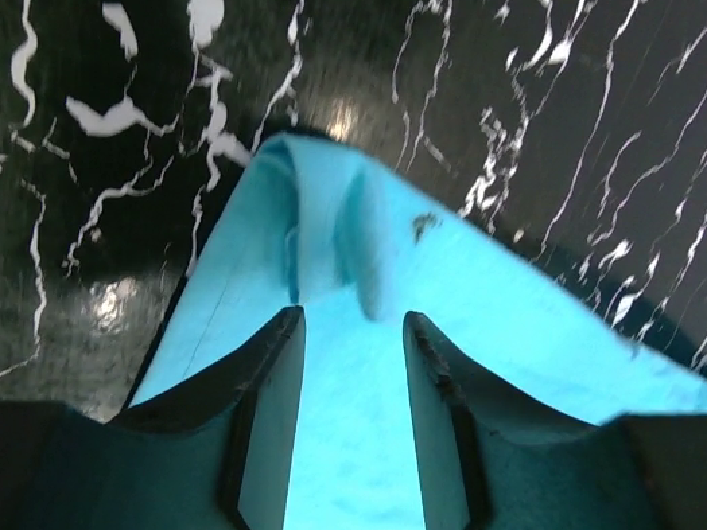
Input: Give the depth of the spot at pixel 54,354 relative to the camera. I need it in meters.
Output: 0.145
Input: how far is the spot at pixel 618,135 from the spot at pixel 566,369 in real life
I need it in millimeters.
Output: 132
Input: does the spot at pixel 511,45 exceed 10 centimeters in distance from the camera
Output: yes
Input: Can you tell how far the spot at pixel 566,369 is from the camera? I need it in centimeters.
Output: 28.9
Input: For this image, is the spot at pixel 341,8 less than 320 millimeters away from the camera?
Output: yes
